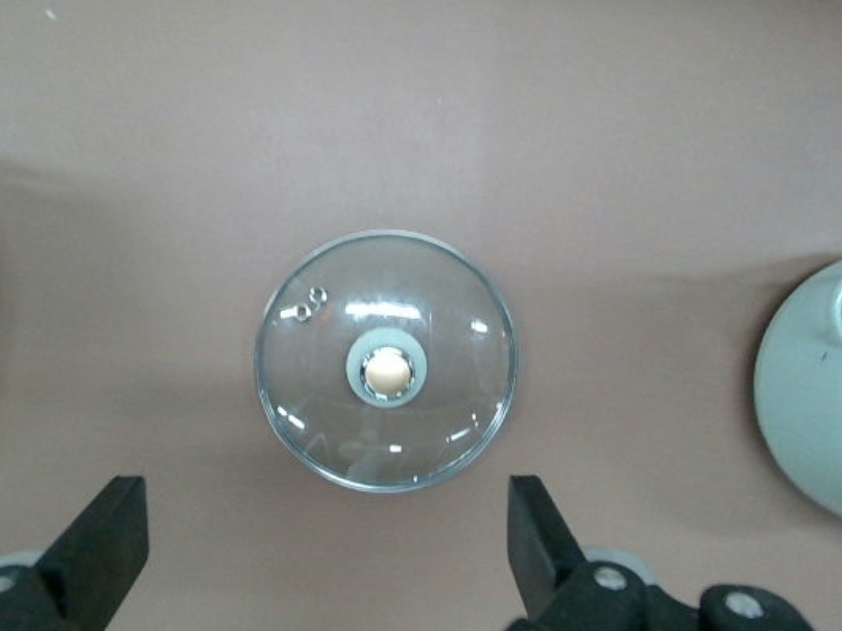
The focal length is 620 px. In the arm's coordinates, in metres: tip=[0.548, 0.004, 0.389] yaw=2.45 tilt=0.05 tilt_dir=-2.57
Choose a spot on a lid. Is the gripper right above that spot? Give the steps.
Lid: at (386, 363)
Where the gripper would land: (351, 306)
Gap right in the picture ≈ 0.029 m
Gap up in the picture ≈ -0.051 m
Picture right, in the arm's axes = (cos(yaw), sin(yaw)) = (cos(2.45), sin(2.45)) = (-0.770, 0.638)
Picture up, in the arm's axes = (-sin(yaw), cos(yaw)) = (-0.638, -0.770)
Move = gap right * picture right + gap up * picture up = 0.029 * (-0.770, 0.638) + (-0.051) * (-0.638, -0.770) = (0.010, 0.058) m
Goal = tip + move = (0.548, 0.004) + (0.010, 0.058) = (0.558, 0.062) m
Length of the move = sqrt(0.010^2 + 0.058^2) = 0.059 m
Lined up (within 0.02 m)? 0.059 >= 0.02, so no
